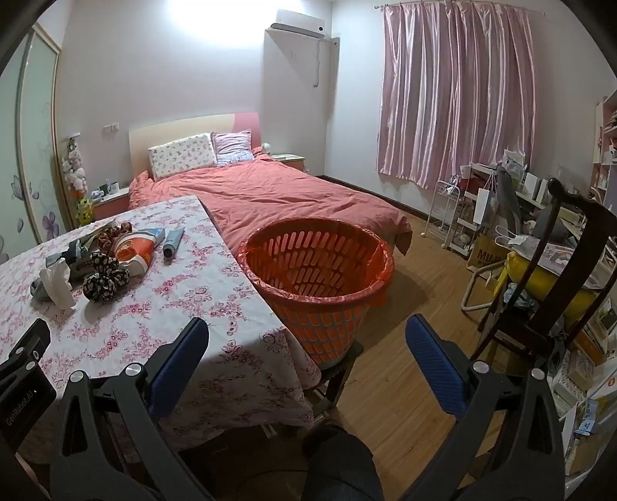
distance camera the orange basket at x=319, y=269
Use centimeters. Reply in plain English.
The camera sees the orange basket at x=319, y=269 at a depth of 56.0 centimeters.
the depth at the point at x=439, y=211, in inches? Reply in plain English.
The distance from the camera to the point at x=439, y=211 is 85.0 inches.
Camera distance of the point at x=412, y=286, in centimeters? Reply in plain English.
The point at x=412, y=286 sits 139.7 centimeters from the camera.
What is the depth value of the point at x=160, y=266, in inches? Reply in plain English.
From the viewpoint of this photo, the point at x=160, y=266 is 12.9 inches away.
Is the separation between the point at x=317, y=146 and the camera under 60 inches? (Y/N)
N
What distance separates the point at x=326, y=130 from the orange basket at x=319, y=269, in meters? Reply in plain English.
Measured in 3D, the distance from the point at x=326, y=130 to the orange basket at x=319, y=269 is 3.074 meters.
